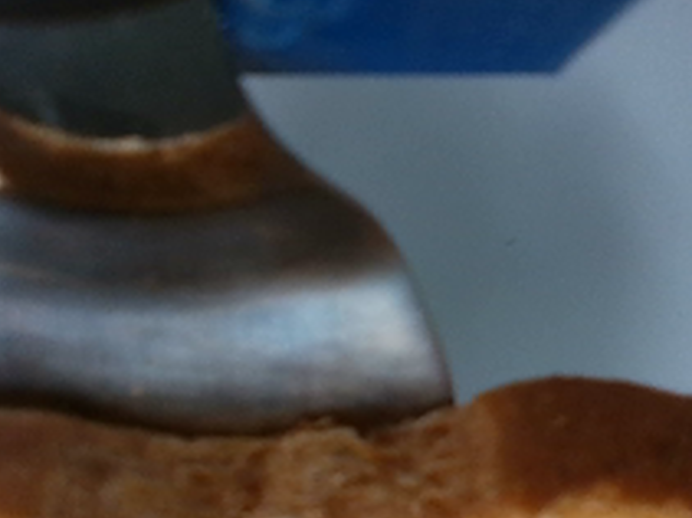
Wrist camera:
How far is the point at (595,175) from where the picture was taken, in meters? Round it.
Around 0.21m.
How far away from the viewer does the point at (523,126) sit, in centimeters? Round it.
Around 20cm.
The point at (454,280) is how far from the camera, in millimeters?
Around 212mm.
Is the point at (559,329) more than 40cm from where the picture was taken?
No.
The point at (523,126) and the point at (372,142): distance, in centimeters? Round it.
Around 3cm.
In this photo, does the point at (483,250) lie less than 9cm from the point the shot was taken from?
No.
